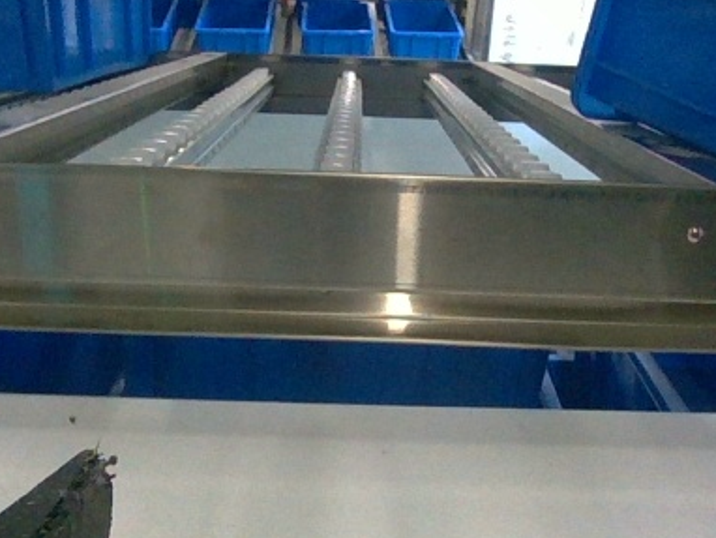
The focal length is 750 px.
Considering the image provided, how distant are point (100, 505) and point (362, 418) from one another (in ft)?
1.364

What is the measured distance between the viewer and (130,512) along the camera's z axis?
41.9cm

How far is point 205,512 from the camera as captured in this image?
0.422 meters

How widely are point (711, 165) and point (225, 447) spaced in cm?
36.8

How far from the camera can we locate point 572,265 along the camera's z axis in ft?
1.386

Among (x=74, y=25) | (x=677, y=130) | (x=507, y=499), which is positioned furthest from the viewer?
(x=74, y=25)

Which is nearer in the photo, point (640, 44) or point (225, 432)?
point (225, 432)

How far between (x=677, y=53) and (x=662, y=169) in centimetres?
10.2

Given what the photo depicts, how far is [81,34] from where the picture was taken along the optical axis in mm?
977

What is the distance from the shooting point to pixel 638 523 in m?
0.430

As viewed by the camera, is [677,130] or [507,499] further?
[677,130]

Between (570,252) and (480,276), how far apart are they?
0.168 feet

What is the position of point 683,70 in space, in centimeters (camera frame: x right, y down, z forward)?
(22.6, -13.8, 53.0)

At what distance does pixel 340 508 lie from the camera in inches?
16.91

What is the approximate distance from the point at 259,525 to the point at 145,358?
0.419 metres

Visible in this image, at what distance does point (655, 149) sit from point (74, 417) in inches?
17.58

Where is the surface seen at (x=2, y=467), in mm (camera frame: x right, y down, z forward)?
(-217, 122, 448)

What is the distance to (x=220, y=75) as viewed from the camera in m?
1.245

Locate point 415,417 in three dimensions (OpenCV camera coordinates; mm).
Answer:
(39, 102, 509)

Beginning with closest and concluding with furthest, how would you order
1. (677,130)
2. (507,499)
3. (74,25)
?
(507,499), (677,130), (74,25)

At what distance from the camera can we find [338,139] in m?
0.664

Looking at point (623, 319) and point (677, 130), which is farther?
point (677, 130)

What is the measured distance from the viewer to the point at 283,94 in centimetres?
133.4
